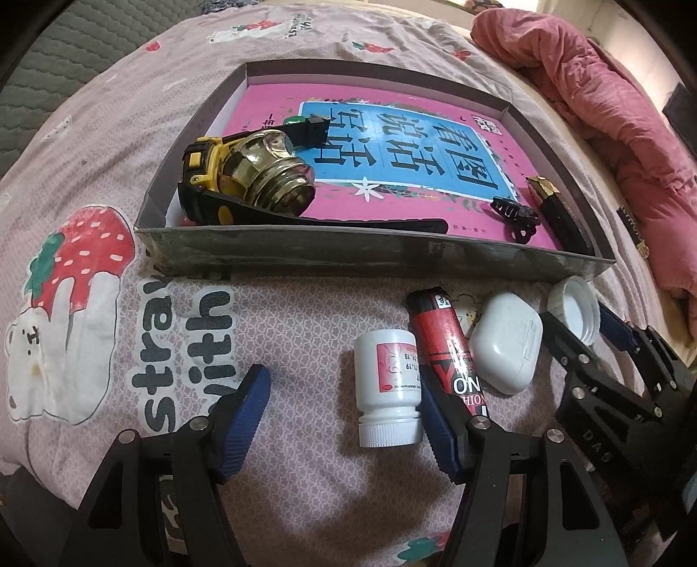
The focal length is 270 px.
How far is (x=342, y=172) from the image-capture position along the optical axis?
15.4cm

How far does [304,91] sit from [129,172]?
0.174 metres

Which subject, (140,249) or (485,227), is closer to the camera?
(140,249)

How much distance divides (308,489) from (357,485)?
0.022 meters

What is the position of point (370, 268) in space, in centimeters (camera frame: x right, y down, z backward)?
(1.2, -1.5, -12.7)

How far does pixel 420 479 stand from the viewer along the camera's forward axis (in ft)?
0.333

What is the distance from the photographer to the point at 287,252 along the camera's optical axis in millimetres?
111

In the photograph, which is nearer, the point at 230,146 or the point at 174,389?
the point at 174,389

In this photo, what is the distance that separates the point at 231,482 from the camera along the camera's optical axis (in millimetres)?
91

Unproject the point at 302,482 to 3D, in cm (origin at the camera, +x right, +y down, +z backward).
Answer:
(-1.8, 8.0, -9.6)

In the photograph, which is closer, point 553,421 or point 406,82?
point 553,421

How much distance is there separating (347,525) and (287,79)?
35.0cm

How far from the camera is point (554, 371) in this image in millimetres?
131

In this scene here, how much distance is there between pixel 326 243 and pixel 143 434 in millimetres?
122

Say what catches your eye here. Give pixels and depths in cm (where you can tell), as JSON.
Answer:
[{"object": "white lid", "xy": [573, 307], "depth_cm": 13.2}, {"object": "bedsheet", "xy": [109, 270]}, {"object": "red lighter", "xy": [448, 349], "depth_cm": 12.2}, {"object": "white pill bottle", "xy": [387, 383], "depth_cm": 9.7}, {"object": "white earbud case", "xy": [507, 345], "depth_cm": 11.9}, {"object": "brass knob", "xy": [265, 174], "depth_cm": 10.2}]

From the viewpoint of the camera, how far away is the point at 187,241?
9.8 cm

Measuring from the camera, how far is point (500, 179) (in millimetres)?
178

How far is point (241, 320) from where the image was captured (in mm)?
117
